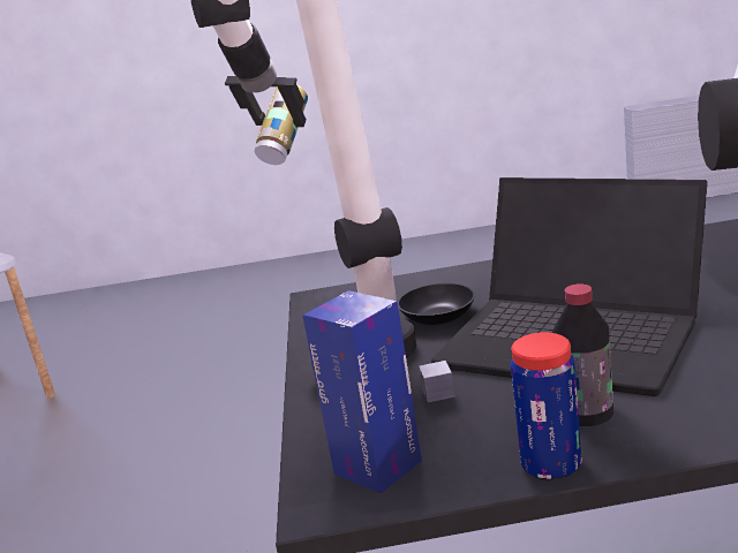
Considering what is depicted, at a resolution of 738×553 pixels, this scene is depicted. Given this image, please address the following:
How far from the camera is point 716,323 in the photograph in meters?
1.190

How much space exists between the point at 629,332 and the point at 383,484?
1.427ft

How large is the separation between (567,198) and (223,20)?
0.576m

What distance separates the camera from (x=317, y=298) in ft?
4.916

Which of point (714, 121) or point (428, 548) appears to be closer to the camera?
point (714, 121)

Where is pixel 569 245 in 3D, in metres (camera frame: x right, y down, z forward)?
(0.299, -0.046, 1.293)

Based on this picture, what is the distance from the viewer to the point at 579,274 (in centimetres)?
128.2

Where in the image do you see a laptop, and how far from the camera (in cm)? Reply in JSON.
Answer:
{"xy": [602, 251], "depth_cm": 126.6}

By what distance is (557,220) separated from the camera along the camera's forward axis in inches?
51.40

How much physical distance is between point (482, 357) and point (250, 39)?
2.000 feet

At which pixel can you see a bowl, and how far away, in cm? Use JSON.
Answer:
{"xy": [436, 303], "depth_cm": 138.6}

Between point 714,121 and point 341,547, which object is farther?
point 341,547

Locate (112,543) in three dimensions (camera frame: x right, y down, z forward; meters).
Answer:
(-0.580, 0.605, 2.015)

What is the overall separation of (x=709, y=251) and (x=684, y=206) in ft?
0.840

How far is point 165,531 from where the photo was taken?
2.023 m

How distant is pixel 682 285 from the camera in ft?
3.948

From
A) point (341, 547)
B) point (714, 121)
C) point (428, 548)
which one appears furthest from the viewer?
point (428, 548)

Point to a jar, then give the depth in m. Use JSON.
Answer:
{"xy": [277, 130], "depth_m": 1.507}

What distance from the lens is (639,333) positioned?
1.169 metres

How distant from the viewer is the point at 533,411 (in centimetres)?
89.0
